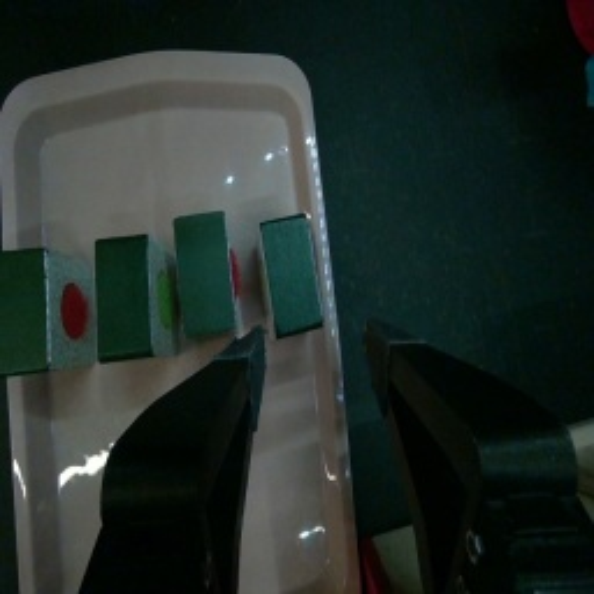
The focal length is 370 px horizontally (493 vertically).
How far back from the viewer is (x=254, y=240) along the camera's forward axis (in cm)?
18.5

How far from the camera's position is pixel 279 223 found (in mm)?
152

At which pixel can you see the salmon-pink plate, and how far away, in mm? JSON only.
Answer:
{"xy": [61, 428], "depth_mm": 167}

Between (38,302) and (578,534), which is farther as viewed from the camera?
(38,302)

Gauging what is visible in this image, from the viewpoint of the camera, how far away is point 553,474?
2.78 inches

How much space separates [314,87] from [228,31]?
52mm

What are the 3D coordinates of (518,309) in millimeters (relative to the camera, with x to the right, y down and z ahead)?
(121, 6, 199)

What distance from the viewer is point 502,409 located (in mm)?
79

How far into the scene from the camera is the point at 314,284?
5.97 inches

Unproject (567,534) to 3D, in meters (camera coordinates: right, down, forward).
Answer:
(0.049, 0.033, 0.066)

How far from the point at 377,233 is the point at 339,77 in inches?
2.71

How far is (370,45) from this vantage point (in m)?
0.206

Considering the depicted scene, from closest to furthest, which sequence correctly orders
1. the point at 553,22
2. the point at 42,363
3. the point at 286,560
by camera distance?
the point at 42,363, the point at 286,560, the point at 553,22

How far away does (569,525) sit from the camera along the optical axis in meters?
0.067

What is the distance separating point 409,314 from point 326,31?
0.127m

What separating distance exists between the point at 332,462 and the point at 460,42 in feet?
0.633

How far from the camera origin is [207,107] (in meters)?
0.188

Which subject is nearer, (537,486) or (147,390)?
(537,486)
